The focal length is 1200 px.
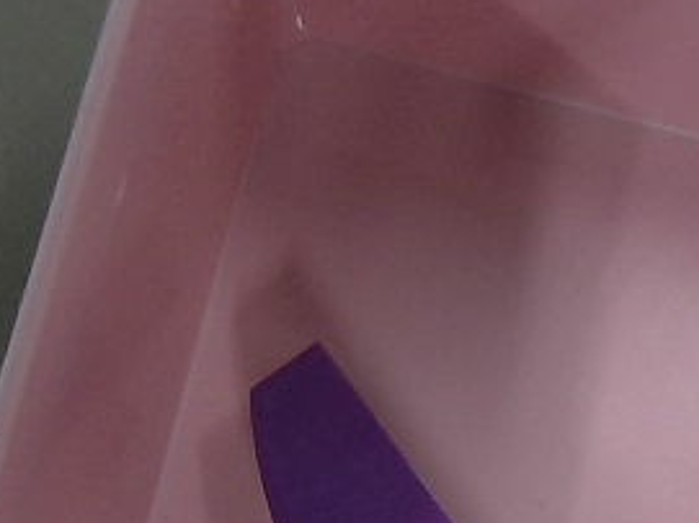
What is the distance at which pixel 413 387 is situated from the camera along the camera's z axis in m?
0.303

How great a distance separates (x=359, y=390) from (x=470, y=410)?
2.8 cm

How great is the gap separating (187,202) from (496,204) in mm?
85

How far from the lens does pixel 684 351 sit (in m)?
0.303

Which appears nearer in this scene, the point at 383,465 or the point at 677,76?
the point at 383,465

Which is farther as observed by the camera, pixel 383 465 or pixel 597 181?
pixel 597 181

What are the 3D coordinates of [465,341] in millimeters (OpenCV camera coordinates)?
(29, 20, 306)

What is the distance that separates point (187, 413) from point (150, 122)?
9.2cm

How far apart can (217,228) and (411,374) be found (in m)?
0.060

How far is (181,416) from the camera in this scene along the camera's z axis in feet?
0.995

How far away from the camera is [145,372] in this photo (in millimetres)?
269

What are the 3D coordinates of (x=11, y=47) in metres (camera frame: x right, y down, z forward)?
(-0.085, -0.054, 0.330)

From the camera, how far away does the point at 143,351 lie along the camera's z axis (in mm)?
263

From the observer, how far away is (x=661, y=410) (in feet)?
0.982

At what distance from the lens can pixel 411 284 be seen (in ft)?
1.016

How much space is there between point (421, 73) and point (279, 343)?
81 mm

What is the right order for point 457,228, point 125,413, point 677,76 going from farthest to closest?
1. point 457,228
2. point 677,76
3. point 125,413

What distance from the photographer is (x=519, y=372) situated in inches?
11.93

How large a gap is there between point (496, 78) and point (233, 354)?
3.90 inches

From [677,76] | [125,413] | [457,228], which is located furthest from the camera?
[457,228]

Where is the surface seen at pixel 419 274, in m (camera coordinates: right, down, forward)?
(0.018, 0.003, 0.310)

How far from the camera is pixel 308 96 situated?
32.3cm
